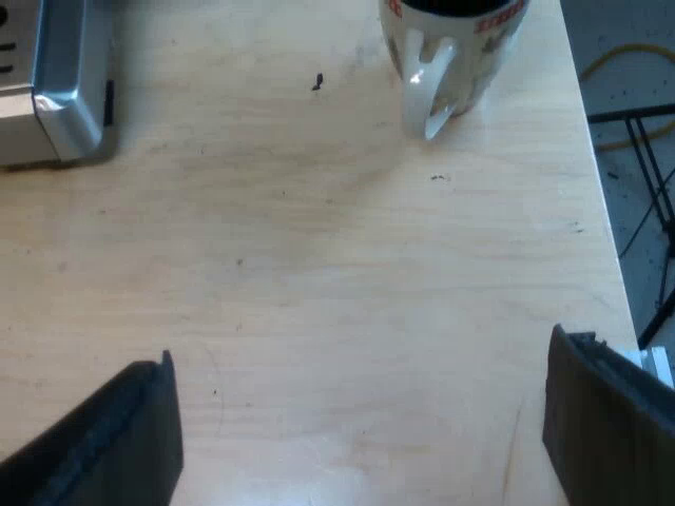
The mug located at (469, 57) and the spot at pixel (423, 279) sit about 123 mm from each other.
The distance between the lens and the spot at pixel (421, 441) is 335 mm.
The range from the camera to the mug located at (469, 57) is 335 mm.
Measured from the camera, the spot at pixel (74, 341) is 372 mm away.
